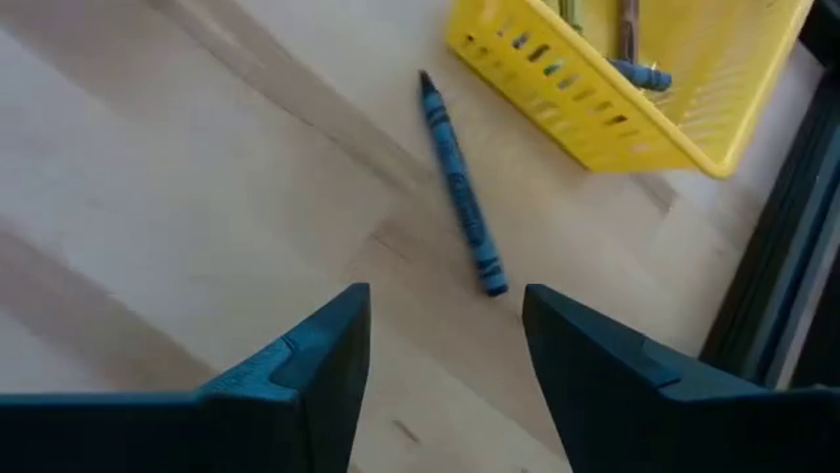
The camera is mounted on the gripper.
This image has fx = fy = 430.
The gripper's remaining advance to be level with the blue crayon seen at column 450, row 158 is 7.2cm.
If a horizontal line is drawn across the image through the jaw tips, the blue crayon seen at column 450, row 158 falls above it.
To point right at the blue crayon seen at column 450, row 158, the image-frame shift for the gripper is up.
